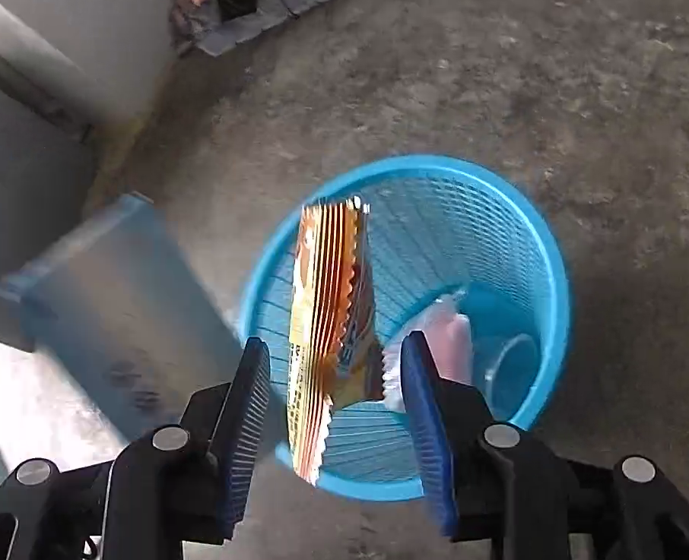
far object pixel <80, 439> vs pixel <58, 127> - Pixel <58, 127>.
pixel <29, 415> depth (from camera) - 910 mm.
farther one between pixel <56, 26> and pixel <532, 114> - Pixel <56, 26>.
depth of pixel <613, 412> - 397 mm.
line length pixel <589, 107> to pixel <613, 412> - 372 mm.
